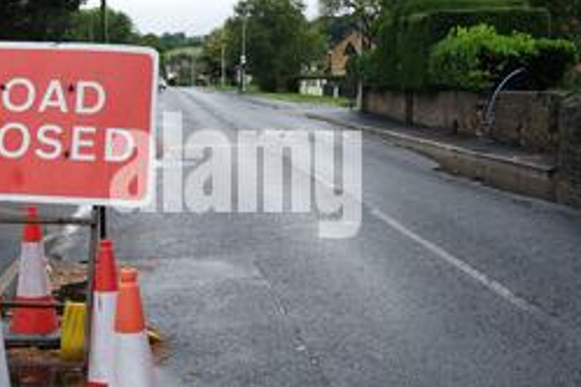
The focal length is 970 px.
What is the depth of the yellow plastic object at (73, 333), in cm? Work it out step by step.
Endpoints: (74, 301), (71, 358)
Physical size ≈ 34.5 cm
Size in the image = √((74 − 71)² + (358 − 301)²) = 57 px
Distance = focal length × physical size / size in the image = 970 × 34.5 / 57 = 587.1 cm
